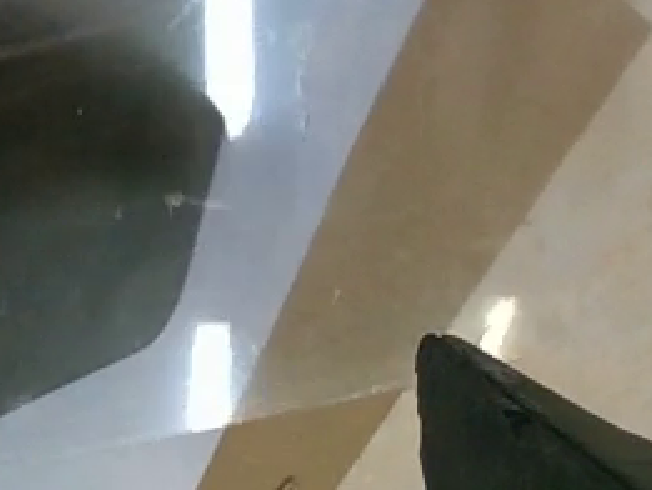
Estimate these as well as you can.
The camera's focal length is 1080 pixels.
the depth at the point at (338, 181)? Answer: around 19.2 cm
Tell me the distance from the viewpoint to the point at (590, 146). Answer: around 23.4 cm
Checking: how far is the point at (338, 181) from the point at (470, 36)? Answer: around 3.4 cm
